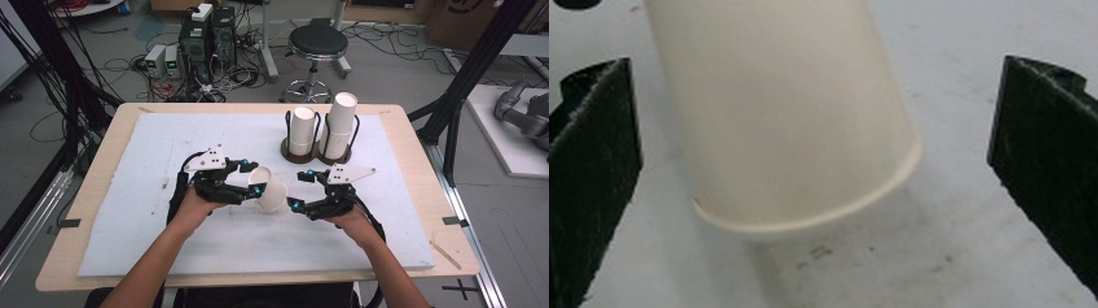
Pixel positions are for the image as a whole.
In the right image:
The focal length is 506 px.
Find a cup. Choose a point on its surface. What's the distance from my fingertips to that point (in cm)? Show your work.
Where the fingertips would meet: at (815, 147), depth: about 11.2 cm
Cup: at (772, 38), depth: about 13.6 cm
Ahead = object depth - fingertip depth = 13.6 - 11.2 = 2.4 cm
Right of the fingertips: about -1.0 cm
Down from the fingertips: about -2.8 cm
Distance = sqrt(ahead^2 + right^2 + down^2) = sqrt(2.4^2 + (-1.0)^2 + (-2.8)^2) = 3.8 cm
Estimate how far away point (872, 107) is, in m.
0.15
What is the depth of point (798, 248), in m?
0.21
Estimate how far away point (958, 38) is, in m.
0.33
